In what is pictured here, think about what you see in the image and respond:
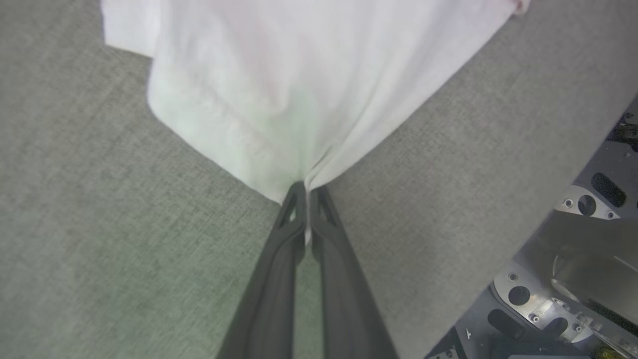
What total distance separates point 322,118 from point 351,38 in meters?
0.031

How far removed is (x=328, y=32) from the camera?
88 mm

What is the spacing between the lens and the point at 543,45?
0.094 m

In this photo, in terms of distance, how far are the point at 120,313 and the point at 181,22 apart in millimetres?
115

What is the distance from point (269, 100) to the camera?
8.8 cm

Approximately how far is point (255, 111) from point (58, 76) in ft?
0.253

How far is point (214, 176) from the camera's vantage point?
91mm

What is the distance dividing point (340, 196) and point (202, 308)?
7.2 cm

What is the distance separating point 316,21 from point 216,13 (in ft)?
0.114

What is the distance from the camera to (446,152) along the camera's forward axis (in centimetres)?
9.7

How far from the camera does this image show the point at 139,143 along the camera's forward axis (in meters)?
0.089

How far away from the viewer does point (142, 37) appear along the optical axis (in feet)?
0.274

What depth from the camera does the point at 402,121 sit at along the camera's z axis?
0.308ft

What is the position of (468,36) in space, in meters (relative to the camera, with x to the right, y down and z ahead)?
(0.058, -0.052, 0.091)

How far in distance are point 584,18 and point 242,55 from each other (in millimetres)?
141

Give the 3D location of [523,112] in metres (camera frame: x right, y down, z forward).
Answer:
(0.085, -0.024, 0.098)

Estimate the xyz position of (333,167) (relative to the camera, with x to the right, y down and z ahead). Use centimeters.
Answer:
(0.6, -0.2, 9.4)

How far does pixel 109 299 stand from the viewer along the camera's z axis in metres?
0.094
